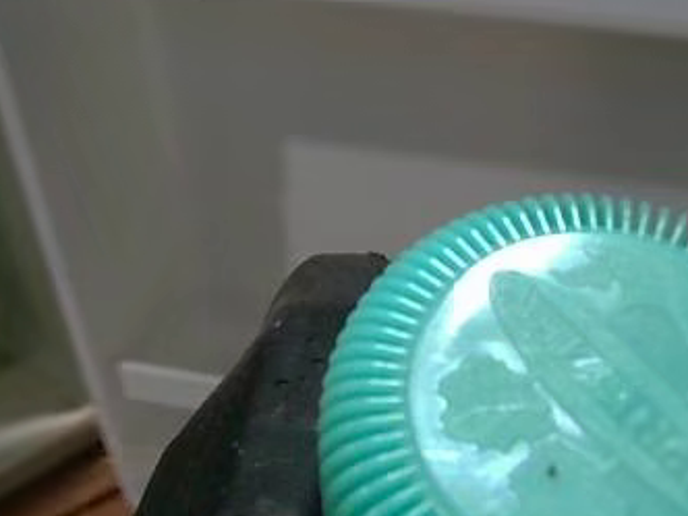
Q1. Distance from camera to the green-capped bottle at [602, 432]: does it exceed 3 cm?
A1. yes

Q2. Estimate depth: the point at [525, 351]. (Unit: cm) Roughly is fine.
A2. About 6 cm from the camera.

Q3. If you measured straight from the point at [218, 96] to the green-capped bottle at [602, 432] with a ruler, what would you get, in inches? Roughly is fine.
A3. I'd say 16 in.

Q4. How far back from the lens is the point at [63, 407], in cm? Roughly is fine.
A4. That's 65 cm.

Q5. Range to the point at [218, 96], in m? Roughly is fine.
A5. The point at [218, 96] sits about 0.43 m away.

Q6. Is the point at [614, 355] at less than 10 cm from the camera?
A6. yes

